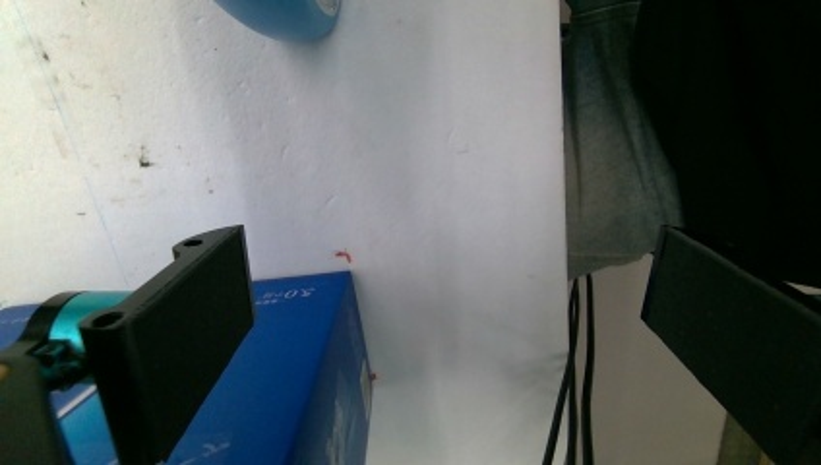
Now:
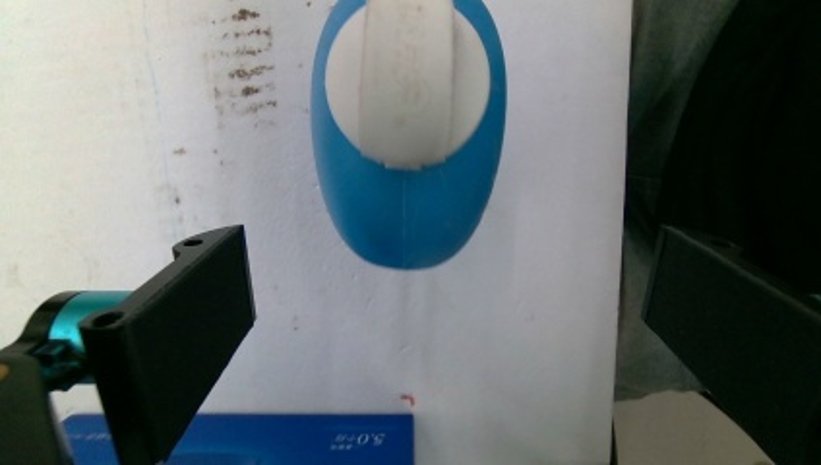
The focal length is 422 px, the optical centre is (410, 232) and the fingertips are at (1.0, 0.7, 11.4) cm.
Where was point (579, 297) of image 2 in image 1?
[517, 118]
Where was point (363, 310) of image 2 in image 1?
[278, 162]
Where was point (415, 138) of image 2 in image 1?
out of view
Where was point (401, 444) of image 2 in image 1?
[345, 305]
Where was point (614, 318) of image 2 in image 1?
[559, 139]
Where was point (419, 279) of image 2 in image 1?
[333, 119]
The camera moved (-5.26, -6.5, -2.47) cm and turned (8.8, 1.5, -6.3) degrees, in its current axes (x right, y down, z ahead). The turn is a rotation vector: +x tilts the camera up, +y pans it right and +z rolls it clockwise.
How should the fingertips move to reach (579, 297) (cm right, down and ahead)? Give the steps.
Match in image 1: (517, 118)
Lens distortion: small
Corrected for the turn = (517, 118) rotated by (-8.8, -1.5, 6.3) degrees = (511, 197)
Shift in y = 197 - 297 = -100 px
Pixels from centre = 197 - 232 = -35 px
Depth = (focal length * move down - pixels from centre * move ahead) / shift = (422 * (-6.5) - (-35) * (-2.47)) / (-100) = (-2743 - 86.45) / (-100) = -2829.45 / (-100) = 28.3 cm
Right of the camera = (x - centre x) * depth / focal length = (579 - 410) * 28.3 / 422 = 11.3 cm
Down from the camera = (y - centre y) * depth / focal length = (297 - 232) * 28.3 / 422 = 4.4 cm
Offset = (right, down, depth) - fingertips = (11.3, 4.4, 28.3) - (1.0, 0.7, 11.4) = (10.3, 3.7, 16.9) cm
Between the fingers? no
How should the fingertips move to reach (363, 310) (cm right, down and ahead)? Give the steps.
Match in image 1: (278, 162)
Lens distortion: small
Corrected for the turn = (278, 162) rotated by (-8.8, -1.5, 6.3) degrees = (273, 213)
Shift in y = 213 - 310 = -97 px
Pixels from centre = 213 - 232 = -19 px
Depth = (focal length * move down - pixels from centre * move ahead) / shift = (422 * (-6.5) - (-19) * (-2.47)) / (-97) = (-2743 - 46.93) / (-97) = -2789.93 / (-97) = 28.8 cm
Right of the camera = (x - centre x) * depth / focal length = (363 - 410) * 28.8 / 422 = -3.2 cm
Down from the camera = (y - centre y) * depth / focal length = (310 - 232) * 28.8 / 422 = 5.3 cm
Offset = (right, down, depth) - fingertips = (-3.2, 5.3, 28.8) - (1.0, 0.7, 11.4) = (-4.2, 4.6, 17.4) cm
Between the fingers? no
